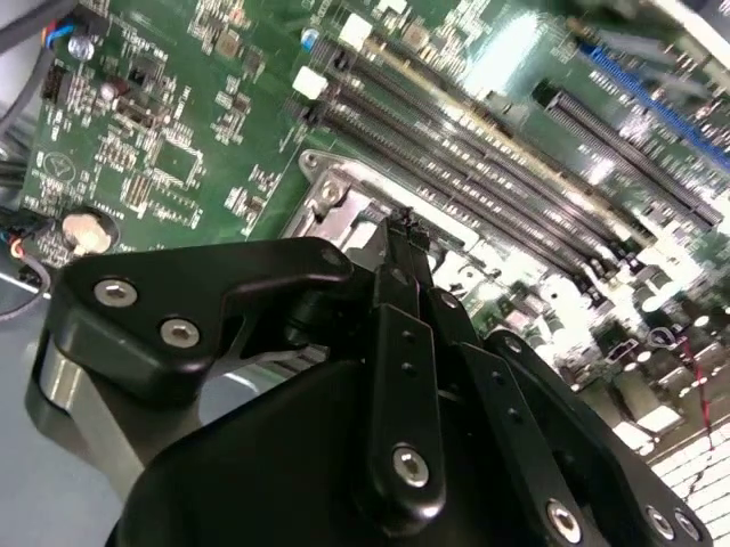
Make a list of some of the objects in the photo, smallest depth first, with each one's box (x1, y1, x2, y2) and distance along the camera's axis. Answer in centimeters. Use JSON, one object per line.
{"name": "black cable", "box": [0, 48, 55, 137], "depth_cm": 13.5}
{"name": "black expansion slot", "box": [316, 39, 636, 258], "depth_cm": 14.3}
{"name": "black memory slot", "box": [534, 83, 722, 231], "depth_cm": 15.3}
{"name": "green circuit board", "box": [23, 0, 730, 335], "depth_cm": 17.1}
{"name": "black memory slot", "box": [338, 85, 609, 270], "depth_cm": 17.2}
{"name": "black memory slot", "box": [321, 105, 584, 278], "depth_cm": 18.4}
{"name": "black cable", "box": [0, 253, 51, 323], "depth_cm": 18.4}
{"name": "black cable", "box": [3, 120, 35, 153], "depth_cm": 18.9}

